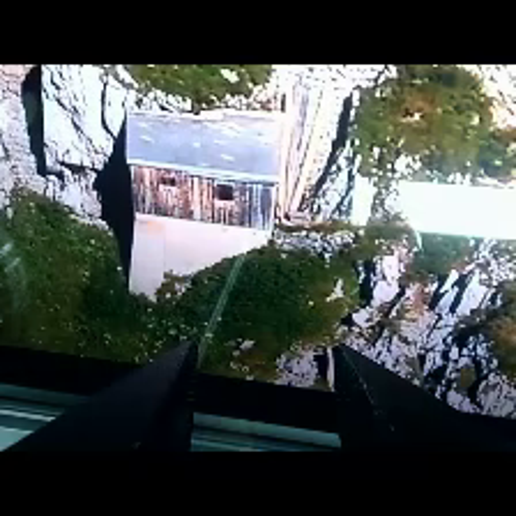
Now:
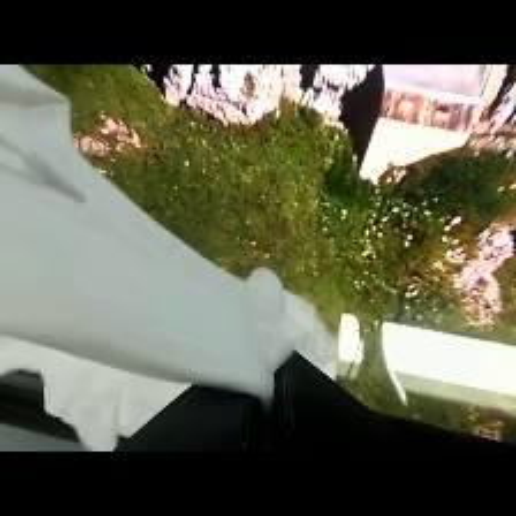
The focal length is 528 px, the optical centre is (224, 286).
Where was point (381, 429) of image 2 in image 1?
on the gripper
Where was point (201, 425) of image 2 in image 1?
on the gripper
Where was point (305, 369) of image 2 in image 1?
on the gripper
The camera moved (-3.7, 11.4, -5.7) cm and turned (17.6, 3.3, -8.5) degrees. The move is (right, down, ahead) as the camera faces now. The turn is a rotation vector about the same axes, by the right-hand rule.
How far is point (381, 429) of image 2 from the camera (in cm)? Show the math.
In image 1: it moves with the camera, so can't triangulate
Depth by eye ≈ 11.1 cm
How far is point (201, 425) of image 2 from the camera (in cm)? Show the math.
In image 1: it moves with the camera, so can't triangulate
Depth by eye ≈ 11.4 cm
